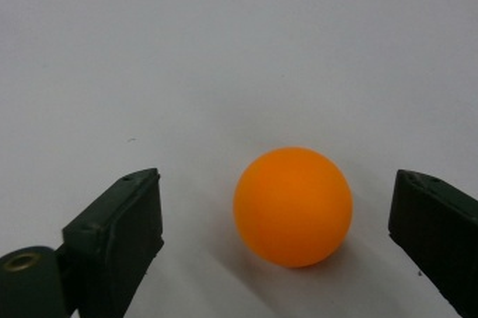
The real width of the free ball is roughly 38mm.
